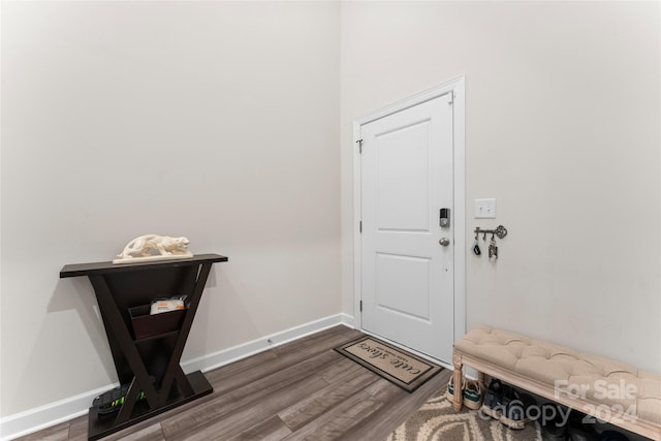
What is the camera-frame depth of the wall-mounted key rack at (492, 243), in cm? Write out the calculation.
Edge pixels: (473, 232), (507, 232)
True size across the line of sight ≈ 22.6 cm
Size in the image = 507 − 473 = 34 px
Focal length ≈ 280 px
Depth = focal length × true size ÷ size in the image = 280 × 22.6 ÷ 34 = 186.1 cm
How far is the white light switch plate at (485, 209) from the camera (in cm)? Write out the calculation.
Edge pixels: (474, 208), (495, 208)
True size across the line of sight ≈ 14.3 cm
Size in the image = 495 − 474 = 21 px
Depth = focal length × true size ÷ size in the image = 280 × 14.3 ÷ 21 = 190.7 cm
